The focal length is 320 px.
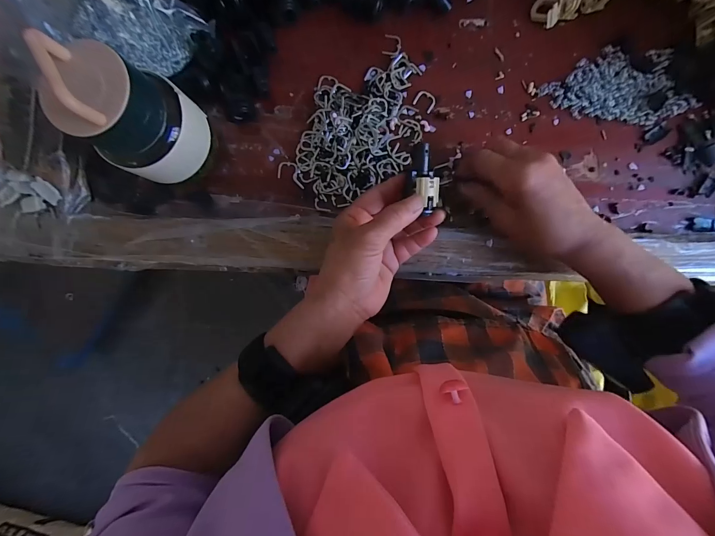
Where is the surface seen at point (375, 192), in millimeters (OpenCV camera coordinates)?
(14, -61, 258)

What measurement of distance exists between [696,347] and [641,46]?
0.282 meters

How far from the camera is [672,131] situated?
0.310 meters

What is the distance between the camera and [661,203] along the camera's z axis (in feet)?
1.023

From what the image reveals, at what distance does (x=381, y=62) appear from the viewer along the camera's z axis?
0.310 m

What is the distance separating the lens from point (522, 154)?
0.810 ft

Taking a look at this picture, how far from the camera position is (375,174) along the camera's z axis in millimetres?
306

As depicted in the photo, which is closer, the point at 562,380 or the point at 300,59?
the point at 562,380

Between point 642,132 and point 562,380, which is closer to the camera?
point 562,380

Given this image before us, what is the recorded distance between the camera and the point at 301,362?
233mm

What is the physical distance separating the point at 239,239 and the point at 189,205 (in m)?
0.064

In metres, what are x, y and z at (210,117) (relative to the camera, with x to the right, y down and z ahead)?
(-0.140, -0.142, 0.301)

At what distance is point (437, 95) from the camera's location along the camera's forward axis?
31.1 centimetres

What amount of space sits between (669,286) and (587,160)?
0.479ft

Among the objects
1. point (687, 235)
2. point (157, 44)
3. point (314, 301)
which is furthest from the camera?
point (687, 235)

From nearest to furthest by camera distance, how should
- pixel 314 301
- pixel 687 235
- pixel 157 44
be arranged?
pixel 314 301, pixel 157 44, pixel 687 235

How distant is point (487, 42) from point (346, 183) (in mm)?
194

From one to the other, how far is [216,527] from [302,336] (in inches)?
4.39

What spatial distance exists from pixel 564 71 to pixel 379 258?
268 millimetres

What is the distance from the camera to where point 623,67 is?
307mm

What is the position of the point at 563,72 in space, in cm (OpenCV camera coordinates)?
(19.5, -18.6, 31.0)

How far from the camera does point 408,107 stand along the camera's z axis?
30.9 cm
